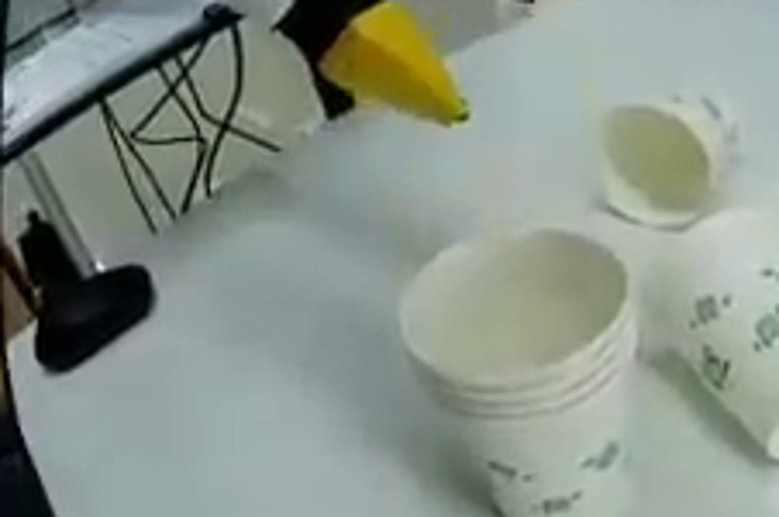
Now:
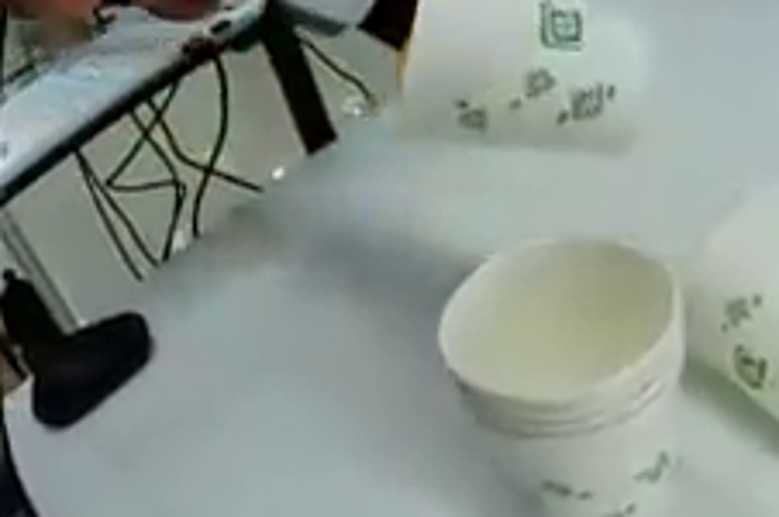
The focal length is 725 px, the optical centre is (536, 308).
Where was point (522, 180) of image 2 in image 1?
[526, 163]
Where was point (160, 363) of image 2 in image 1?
[158, 317]
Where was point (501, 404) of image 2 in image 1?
[448, 383]
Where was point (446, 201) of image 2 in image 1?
[450, 178]
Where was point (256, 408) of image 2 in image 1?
[245, 367]
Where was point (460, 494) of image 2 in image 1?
[425, 466]
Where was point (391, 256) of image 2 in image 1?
[390, 228]
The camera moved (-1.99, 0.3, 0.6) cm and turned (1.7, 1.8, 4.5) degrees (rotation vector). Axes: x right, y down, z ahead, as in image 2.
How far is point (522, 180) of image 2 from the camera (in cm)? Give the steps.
Same point in image 1: (526, 163)
Lens distortion: small
With the camera's turn undone = (526, 163) rotated by (-1.7, -1.8, -4.5) degrees = (493, 187)
Disparity in x = 493 − 522 = -29 px
Pixels from centre = 493 − 536 = -43 px
Depth = (focal length × move right − pixels from centre × move ahead) / disparity = (725 × (-1.99) − (-43) × 0.6) / (-29) = (-1442.75 − (-25.8)) / (-29) = -1416.95 / (-29) = 48.9 cm
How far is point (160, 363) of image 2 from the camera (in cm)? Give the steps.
Same point in image 1: (158, 317)
Lens distortion: too large to triangulate
Depth ≈ 42.0 cm
